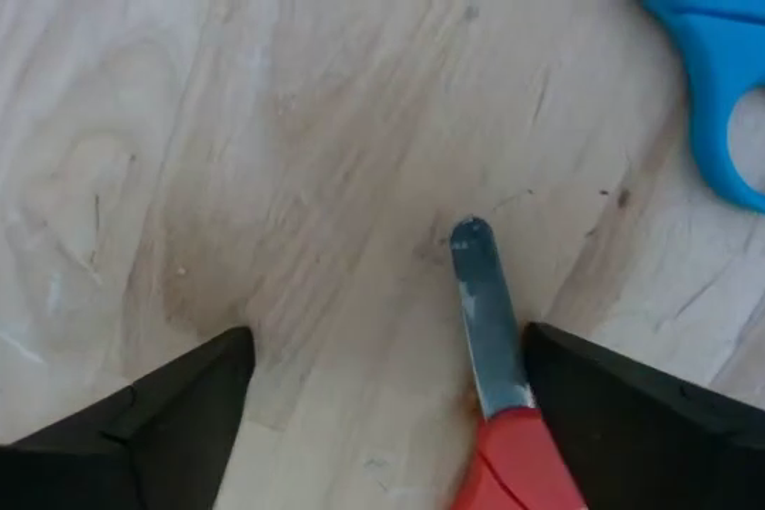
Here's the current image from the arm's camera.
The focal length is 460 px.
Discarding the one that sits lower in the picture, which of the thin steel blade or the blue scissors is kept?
the blue scissors
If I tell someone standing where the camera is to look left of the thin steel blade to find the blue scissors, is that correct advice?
no
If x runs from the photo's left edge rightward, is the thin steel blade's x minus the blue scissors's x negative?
yes
